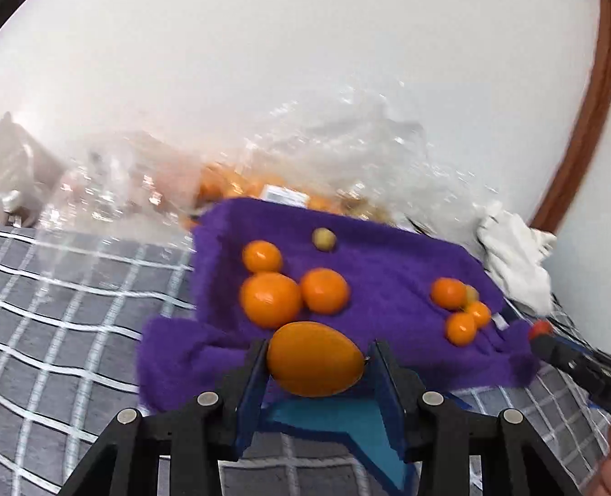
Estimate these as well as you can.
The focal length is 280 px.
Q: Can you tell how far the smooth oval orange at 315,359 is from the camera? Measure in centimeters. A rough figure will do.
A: Approximately 10 cm.
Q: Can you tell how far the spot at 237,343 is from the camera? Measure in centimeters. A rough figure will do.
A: Approximately 15 cm.
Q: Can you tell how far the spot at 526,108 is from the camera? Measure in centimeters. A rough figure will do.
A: Approximately 39 cm.
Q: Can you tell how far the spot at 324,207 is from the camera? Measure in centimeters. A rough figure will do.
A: Approximately 37 cm.
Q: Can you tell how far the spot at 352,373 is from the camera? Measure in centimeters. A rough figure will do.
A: Approximately 10 cm.
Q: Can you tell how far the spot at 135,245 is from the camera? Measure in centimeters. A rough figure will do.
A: Approximately 23 cm.
